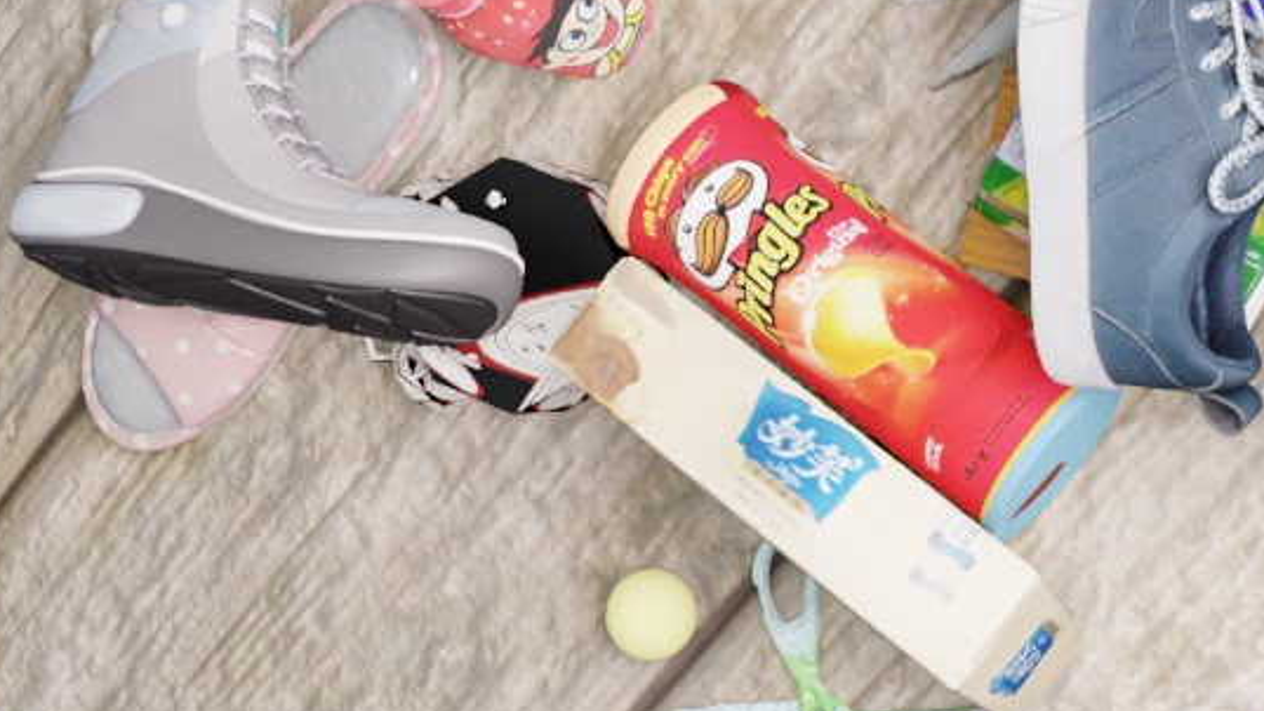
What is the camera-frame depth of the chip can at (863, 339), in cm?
89.4
